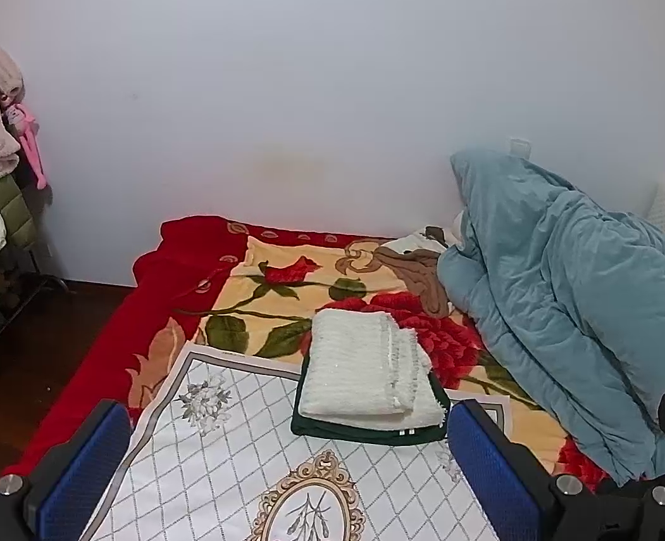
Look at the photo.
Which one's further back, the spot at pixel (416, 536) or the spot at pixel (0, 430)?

spot at pixel (0, 430)

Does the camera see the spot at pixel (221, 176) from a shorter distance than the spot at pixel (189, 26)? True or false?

false

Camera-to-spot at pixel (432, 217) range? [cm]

131.8

